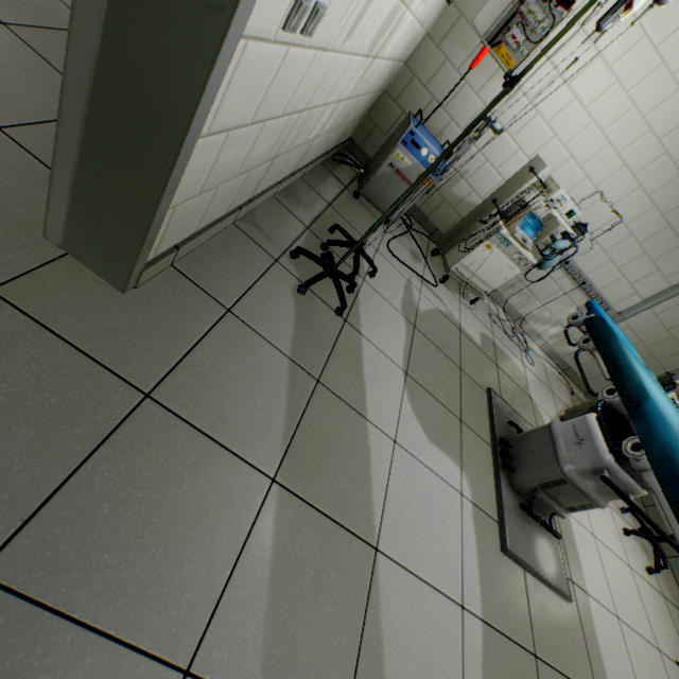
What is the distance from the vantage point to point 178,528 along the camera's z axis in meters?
0.94

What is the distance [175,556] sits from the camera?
903 millimetres

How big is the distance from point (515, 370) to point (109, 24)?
350 centimetres

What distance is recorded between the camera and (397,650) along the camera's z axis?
1149mm

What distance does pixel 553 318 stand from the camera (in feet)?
13.1

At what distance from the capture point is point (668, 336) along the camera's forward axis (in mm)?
3777

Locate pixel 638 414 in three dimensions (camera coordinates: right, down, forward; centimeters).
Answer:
(138, 34, 157)

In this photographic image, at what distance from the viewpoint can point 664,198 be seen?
3059mm

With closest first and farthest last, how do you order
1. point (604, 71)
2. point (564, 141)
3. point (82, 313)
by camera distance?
point (82, 313) < point (604, 71) < point (564, 141)

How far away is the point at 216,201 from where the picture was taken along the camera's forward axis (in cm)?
135

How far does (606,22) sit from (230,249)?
74.4 inches

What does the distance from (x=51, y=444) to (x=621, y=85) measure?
4.18 meters

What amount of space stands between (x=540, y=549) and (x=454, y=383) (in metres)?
1.05

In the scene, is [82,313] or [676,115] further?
[676,115]

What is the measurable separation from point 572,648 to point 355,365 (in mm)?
1804

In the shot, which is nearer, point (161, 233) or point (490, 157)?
point (161, 233)

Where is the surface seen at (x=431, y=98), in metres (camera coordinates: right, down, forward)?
(0.83, -2.18, 3.07)

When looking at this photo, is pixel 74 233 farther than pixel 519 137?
No

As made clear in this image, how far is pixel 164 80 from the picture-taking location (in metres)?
0.74

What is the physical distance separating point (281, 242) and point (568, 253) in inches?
125

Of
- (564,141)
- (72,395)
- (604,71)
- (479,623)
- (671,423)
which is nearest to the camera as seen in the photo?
(72,395)

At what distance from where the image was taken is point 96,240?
1.07 m

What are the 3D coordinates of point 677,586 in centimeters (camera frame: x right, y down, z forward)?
(306, 223, 307)
